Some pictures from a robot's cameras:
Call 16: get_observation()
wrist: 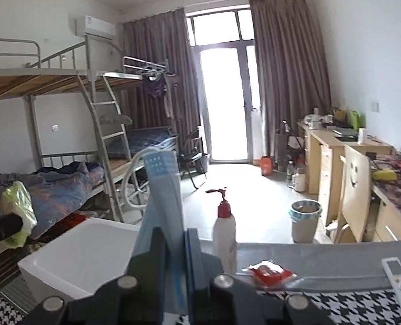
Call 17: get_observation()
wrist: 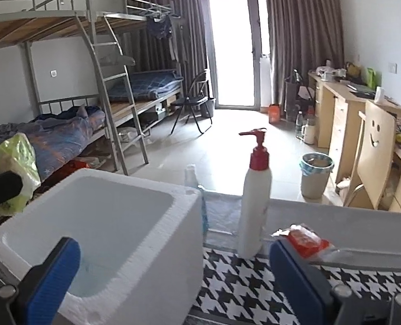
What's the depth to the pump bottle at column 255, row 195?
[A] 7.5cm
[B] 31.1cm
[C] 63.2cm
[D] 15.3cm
B
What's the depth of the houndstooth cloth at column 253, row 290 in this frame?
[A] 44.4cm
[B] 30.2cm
B
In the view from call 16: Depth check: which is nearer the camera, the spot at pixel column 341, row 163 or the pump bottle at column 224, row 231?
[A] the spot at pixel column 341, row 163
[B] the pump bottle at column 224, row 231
B
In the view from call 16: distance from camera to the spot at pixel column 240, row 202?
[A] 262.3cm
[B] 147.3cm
A
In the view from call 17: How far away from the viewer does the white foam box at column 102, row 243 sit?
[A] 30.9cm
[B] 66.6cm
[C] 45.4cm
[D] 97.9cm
A
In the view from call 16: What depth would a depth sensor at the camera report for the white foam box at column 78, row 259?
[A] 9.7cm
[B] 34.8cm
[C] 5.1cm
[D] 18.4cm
B
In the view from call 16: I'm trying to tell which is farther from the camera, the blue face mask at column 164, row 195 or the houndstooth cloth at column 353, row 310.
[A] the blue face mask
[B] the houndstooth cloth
B
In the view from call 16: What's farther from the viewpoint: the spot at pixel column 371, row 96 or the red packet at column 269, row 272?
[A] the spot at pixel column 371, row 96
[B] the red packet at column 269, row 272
A
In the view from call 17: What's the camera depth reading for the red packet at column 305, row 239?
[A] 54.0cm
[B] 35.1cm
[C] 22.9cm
B
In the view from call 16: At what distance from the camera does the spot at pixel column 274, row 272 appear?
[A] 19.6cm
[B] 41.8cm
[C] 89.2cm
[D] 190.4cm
B
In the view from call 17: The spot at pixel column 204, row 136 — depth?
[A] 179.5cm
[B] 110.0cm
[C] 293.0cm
C
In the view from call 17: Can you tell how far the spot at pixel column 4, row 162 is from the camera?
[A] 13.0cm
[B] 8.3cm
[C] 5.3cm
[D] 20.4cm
A
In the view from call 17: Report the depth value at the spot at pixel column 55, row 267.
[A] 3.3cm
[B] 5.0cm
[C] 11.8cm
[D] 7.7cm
D
